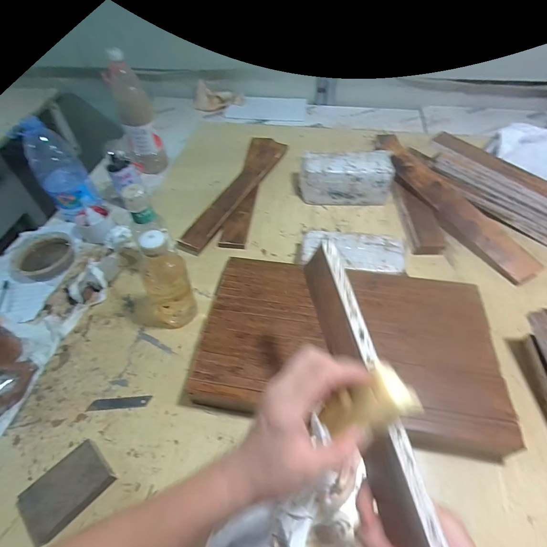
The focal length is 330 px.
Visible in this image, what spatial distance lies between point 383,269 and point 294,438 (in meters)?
0.441

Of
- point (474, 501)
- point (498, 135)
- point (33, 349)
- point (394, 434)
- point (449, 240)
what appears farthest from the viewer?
point (498, 135)

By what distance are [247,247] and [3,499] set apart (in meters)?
0.568

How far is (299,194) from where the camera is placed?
0.854 m

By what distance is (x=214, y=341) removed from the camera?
0.525 m

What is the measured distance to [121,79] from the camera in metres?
0.793

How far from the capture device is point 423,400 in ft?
1.506

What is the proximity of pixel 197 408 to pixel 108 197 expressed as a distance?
65.4 centimetres

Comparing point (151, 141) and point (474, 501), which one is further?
point (151, 141)

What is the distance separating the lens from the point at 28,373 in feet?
1.778

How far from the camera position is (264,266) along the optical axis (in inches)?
25.05

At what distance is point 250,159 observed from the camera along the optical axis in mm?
941

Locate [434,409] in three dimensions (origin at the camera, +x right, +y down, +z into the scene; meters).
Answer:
(0.223, 0.189, 0.451)

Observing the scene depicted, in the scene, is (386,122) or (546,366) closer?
(546,366)

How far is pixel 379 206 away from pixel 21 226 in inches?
62.50

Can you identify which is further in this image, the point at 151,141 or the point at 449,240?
the point at 151,141

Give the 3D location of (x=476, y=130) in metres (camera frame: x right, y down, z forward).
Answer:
(0.757, -0.534, 1.214)

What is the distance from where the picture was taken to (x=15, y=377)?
526 millimetres

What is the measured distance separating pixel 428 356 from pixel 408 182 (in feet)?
1.531

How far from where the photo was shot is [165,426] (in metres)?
0.502

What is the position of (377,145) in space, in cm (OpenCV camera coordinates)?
(31.1, -38.4, 97.5)

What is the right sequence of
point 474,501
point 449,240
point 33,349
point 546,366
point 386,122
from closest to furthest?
point 474,501, point 546,366, point 33,349, point 449,240, point 386,122

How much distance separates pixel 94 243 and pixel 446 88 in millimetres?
1280
